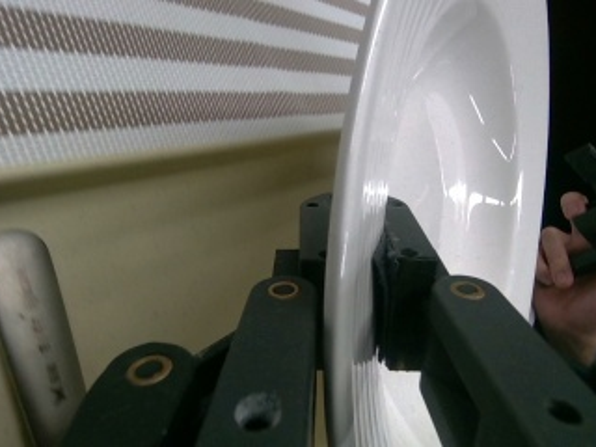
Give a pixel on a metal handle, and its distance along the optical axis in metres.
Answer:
[27, 315], 0.089 metres

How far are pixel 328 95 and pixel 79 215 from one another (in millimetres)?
151

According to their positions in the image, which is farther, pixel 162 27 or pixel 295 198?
pixel 295 198

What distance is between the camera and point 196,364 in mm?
62

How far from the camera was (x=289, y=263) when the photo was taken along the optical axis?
0.304 feet

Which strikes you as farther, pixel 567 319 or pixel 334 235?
pixel 567 319

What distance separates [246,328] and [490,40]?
160 millimetres

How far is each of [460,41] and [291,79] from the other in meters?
0.08

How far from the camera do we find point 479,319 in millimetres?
65

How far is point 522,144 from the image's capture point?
7.77 inches

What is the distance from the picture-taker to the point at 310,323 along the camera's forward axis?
67 mm

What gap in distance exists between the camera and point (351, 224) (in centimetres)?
7.1

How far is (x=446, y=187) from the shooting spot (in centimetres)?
18.8

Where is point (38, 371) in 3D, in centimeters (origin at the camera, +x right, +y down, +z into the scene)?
(-5.6, 3.2, 8.8)

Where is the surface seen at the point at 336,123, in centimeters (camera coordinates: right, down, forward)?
(2.1, -5.3, 21.7)

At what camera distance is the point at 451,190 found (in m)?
0.19

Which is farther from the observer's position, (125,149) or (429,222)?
(429,222)
